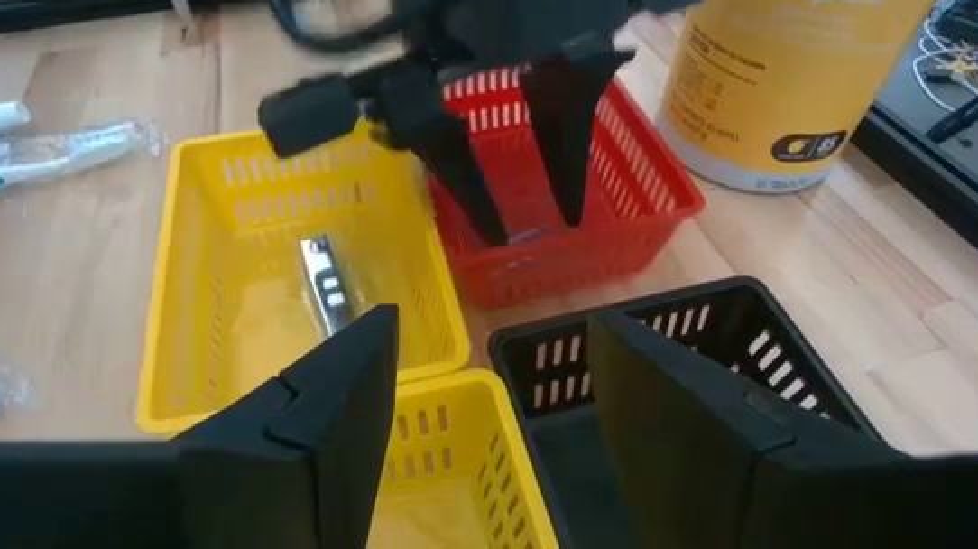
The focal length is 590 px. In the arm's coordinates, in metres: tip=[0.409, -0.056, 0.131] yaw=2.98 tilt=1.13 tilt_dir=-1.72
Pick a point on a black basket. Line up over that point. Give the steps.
Black basket: pixel (726, 316)
Going straight down, the gripper lands: below the image
Error right in the image ≈ 0.097 m
Error up in the image ≈ 0.076 m
Image right, in the arm's axes = (cos(yaw), sin(yaw)) = (cos(2.98), sin(2.98)) = (-0.987, 0.161)
Image up, in the arm's axes = (-sin(yaw), cos(yaw)) = (-0.161, -0.987)
Move = error right * image right + error up * image up = 0.097 * (-0.987, 0.161) + 0.076 * (-0.161, -0.987) = (-0.108, -0.059) m
New position = tip + move = (0.409, -0.056) + (-0.108, -0.059) = (0.301, -0.115) m
Distance to move = sqrt((-0.108)^2 + (-0.059)^2) = 0.123 m
Lined up before moving (within 0.02 m)? 0.123 >= 0.02, so no
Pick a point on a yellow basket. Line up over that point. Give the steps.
Yellow basket: pixel (231, 325)
Going straight down, the gripper lands: below the image
Error right in the image ≈ -0.117 m
Error up in the image ≈ 0.096 m
Image right, in the arm's axes = (cos(yaw), sin(yaw)) = (cos(2.98), sin(2.98)) = (-0.987, 0.161)
Image up, in the arm's axes = (-sin(yaw), cos(yaw)) = (-0.161, -0.987)
Move = error right * image right + error up * image up = -0.117 * (-0.987, 0.161) + 0.096 * (-0.161, -0.987) = (0.100, -0.114) m
New position = tip + move = (0.409, -0.056) + (0.100, -0.114) = (0.509, -0.170) m
Distance to move = sqrt(0.100^2 + (-0.114)^2) = 0.152 m
Lined up before moving (within 0.02 m)? 0.152 >= 0.02, so no
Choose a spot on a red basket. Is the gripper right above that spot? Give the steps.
Red basket: pixel (560, 259)
Going straight down, the gripper lands: below the image
Error right in the image ≈ 0.036 m
Error up in the image ≈ 0.111 m
Image right, in the arm's axes = (cos(yaw), sin(yaw)) = (cos(2.98), sin(2.98)) = (-0.987, 0.161)
Image up, in the arm's axes = (-sin(yaw), cos(yaw)) = (-0.161, -0.987)
Move = error right * image right + error up * image up = 0.036 * (-0.987, 0.161) + 0.111 * (-0.161, -0.987) = (-0.053, -0.104) m
New position = tip + move = (0.409, -0.056) + (-0.053, -0.104) = (0.356, -0.160) m
Distance to move = sqrt((-0.053)^2 + (-0.104)^2) = 0.117 m
Lined up (within 0.02 m)? 0.117 >= 0.02, so no
